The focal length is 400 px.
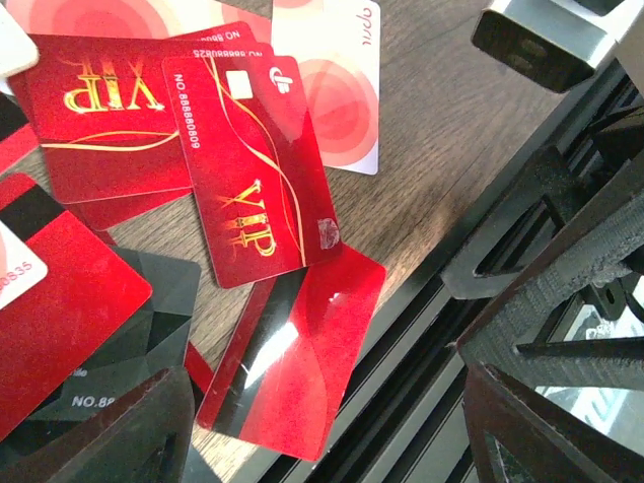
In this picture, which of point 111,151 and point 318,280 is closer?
point 111,151

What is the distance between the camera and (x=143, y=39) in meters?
0.14

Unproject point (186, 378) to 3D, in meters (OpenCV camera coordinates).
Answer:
(-0.031, 0.032, 0.092)

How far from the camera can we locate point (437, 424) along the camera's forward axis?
7.31 inches

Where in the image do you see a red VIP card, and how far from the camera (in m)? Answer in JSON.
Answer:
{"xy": [252, 170], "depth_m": 0.153}

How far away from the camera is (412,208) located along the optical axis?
19.1cm

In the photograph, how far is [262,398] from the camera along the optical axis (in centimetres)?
14.9

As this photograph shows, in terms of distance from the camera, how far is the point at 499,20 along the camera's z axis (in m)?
0.13

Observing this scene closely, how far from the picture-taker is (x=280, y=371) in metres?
0.15

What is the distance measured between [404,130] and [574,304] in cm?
15.5

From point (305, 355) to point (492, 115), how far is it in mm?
170

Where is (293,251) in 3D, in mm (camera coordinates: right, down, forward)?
(-11, 4, 158)

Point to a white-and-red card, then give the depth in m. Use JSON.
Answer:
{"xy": [333, 89], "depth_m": 0.175}

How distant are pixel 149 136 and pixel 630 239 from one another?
5.64 inches

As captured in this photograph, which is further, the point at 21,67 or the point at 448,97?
the point at 448,97

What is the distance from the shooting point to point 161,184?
0.14m

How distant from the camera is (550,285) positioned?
101mm

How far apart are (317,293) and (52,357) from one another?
0.09m
